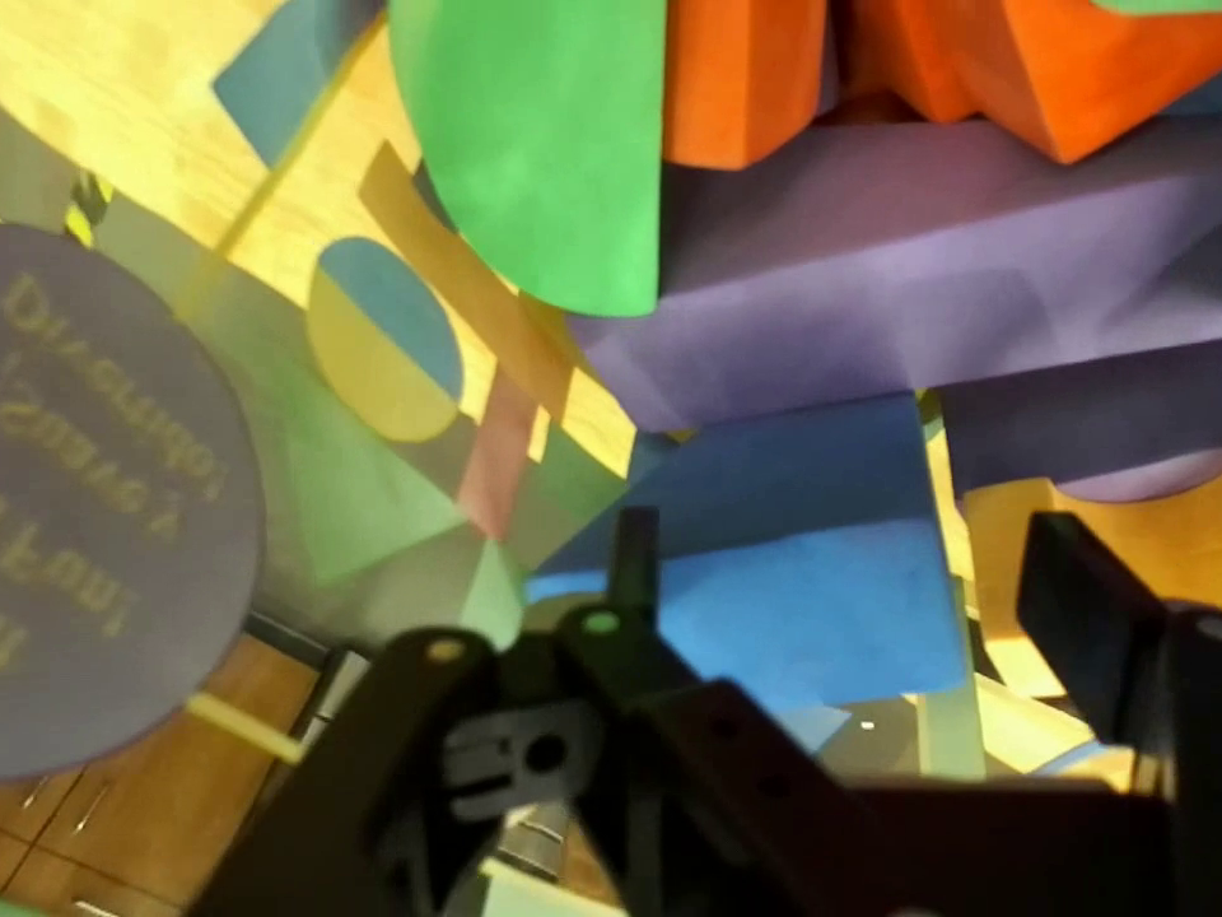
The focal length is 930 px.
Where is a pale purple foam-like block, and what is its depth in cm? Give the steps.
Location: (904, 259)
Edges: (934, 125), (977, 377)
Size in the image = √((977 − 934)² + (377 − 125)²) = 256 px
Physical size ≈ 4.7 cm
Distance from the camera = focal length × physical size / size in the image = 930 × 4.7 / 256 = 17.1 cm
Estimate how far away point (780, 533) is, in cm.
15.7
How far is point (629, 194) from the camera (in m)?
0.160
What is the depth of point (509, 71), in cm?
15.0
